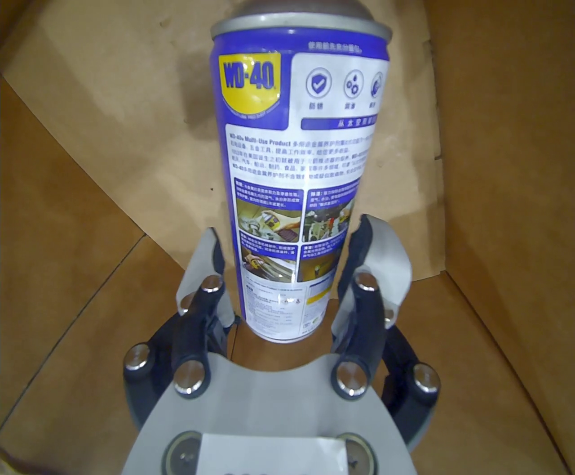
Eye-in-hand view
The point at (75, 116) vs the can at (297, 135), which is nearer the lens? Answer: The can at (297, 135).
what is distance of the point at (285, 109) to the camera
No need to be exact. Answer: 64 mm.
So is the point at (440, 210) further from the camera than 270 mm, would you say? Answer yes or no. Answer: No.
Checking: how far is the point at (149, 28) from my camera right now? No need to be exact. Answer: 98 mm.
Checking: how far is the point at (93, 13) from my camera right now? No need to be exact. Answer: 91 mm.
Say the depth of the point at (402, 61). No need to be exact. Answer: 103 mm.
